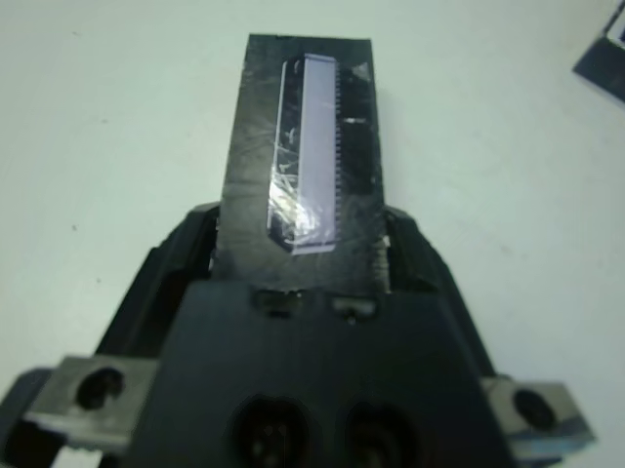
> is the camera less than 20 millimeters away from the spot at pixel <479, 426>
True or false?
false
> How much distance separates the camera from the spot at pixel <15, 254>?
114 millimeters
> How far from the camera would you say the lid located at <308, 156> is?
98 millimeters
> Under 95 millimeters from the camera, the spot at pixel <535, 398>? True or false?
true
